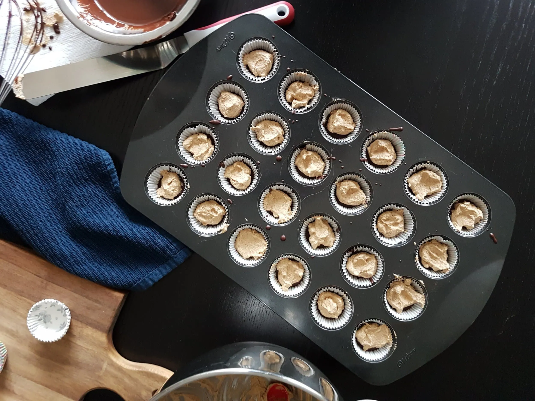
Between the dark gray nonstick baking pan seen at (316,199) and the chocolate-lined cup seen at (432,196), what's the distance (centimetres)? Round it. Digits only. 13
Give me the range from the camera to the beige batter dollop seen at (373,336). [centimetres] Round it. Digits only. 44
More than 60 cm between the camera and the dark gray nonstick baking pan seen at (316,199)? Nope
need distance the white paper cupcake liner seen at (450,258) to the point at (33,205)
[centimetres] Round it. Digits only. 47
